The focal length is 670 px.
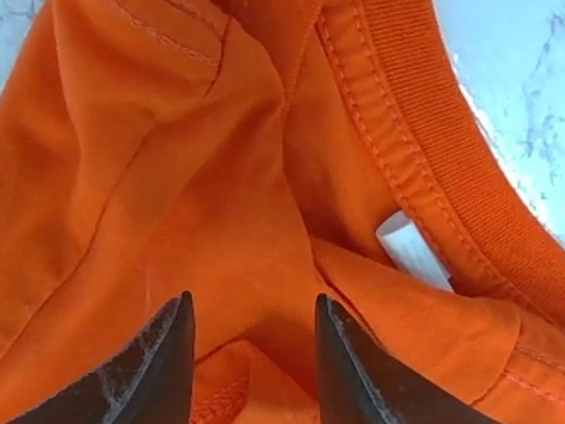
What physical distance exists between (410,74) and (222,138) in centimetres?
5.0

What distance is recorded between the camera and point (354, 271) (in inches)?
6.76

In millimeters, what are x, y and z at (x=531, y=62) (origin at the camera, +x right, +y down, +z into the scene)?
(62, -37, 168)

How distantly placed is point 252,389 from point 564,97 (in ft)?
0.36

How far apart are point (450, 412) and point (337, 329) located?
39 mm

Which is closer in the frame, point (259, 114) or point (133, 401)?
point (133, 401)

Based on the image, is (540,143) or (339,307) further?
(540,143)

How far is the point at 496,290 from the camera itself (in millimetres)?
186

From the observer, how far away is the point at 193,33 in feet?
0.45

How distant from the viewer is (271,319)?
18.0 cm

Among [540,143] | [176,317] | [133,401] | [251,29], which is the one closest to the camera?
[133,401]

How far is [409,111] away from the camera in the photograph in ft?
0.56

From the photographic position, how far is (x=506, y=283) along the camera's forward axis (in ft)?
0.61

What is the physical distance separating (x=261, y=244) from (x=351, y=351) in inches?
2.46

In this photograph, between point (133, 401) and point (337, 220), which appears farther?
point (337, 220)

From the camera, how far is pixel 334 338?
11.9 cm

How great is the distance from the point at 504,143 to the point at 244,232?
0.07 m

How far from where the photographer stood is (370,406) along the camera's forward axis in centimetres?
8.7

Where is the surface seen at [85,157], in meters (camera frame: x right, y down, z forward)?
(-0.045, -0.012, 0.150)

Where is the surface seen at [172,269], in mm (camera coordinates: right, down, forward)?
(-29, 15, 173)

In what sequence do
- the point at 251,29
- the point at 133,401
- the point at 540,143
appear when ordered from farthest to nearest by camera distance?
1. the point at 540,143
2. the point at 251,29
3. the point at 133,401

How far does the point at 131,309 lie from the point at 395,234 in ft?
0.24

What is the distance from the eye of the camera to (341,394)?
10.6 centimetres
